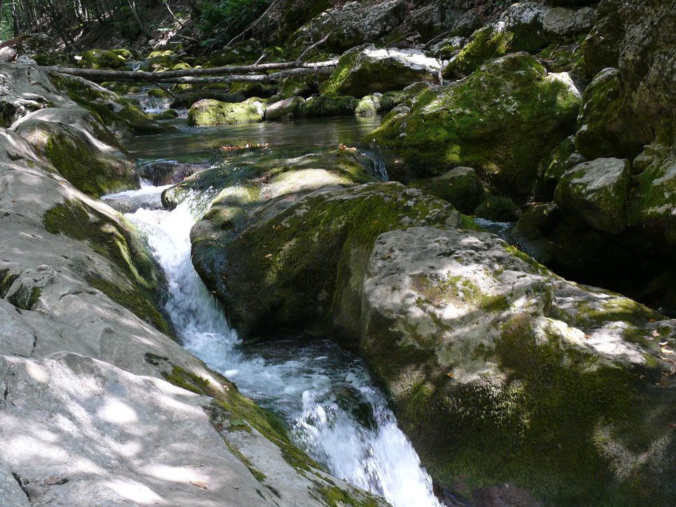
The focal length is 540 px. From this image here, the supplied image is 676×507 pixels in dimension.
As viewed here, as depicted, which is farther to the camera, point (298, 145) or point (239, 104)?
point (239, 104)

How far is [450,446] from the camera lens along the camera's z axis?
4101 millimetres

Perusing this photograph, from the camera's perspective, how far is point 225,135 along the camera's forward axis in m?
13.0

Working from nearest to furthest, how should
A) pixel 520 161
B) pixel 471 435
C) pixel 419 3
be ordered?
pixel 471 435 → pixel 520 161 → pixel 419 3

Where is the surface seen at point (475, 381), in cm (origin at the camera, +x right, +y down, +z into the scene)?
(100, 93, 406)

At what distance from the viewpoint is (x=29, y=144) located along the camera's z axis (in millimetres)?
6642

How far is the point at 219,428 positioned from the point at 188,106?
18356mm

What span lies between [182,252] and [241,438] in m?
4.63

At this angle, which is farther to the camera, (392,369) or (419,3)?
(419,3)

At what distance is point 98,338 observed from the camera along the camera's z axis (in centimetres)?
304

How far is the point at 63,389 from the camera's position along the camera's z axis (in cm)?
216

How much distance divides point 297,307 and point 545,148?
16.0 ft

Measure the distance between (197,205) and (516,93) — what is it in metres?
5.21

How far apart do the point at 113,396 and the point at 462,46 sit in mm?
18072

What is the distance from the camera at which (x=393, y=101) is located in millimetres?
15732

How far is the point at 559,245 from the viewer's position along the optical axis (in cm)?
687

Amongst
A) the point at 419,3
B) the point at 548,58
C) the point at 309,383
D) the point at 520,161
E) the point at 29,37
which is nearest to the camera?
the point at 309,383

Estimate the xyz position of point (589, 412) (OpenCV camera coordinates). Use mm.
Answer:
(1672, 1056, 3753)

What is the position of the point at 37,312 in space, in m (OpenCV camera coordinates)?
(-1.72, 0.33, 3.02)

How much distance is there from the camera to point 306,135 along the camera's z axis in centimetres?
1226

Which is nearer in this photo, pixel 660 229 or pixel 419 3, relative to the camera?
pixel 660 229

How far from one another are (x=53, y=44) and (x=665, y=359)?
4227 centimetres

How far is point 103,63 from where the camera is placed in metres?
25.8
